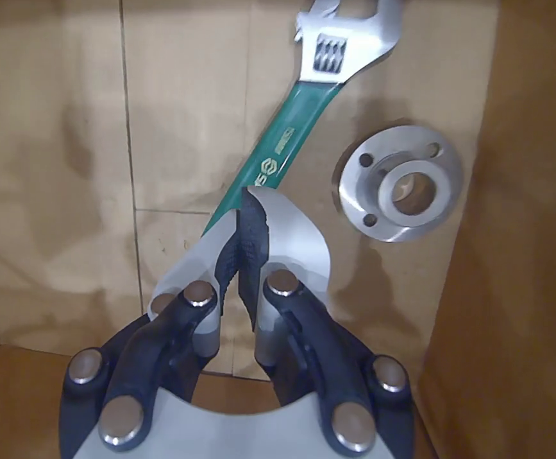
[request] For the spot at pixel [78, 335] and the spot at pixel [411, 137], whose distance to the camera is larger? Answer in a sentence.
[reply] I think the spot at pixel [78, 335].
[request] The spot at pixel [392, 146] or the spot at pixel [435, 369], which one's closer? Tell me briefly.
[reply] the spot at pixel [392, 146]
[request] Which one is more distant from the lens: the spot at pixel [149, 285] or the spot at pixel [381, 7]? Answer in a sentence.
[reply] The spot at pixel [149, 285] is the farther one.
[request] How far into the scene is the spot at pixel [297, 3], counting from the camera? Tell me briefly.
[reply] About 13.2 cm from the camera.
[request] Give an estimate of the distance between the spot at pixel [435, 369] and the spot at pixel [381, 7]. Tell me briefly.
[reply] Somewhere around 19.1 cm.
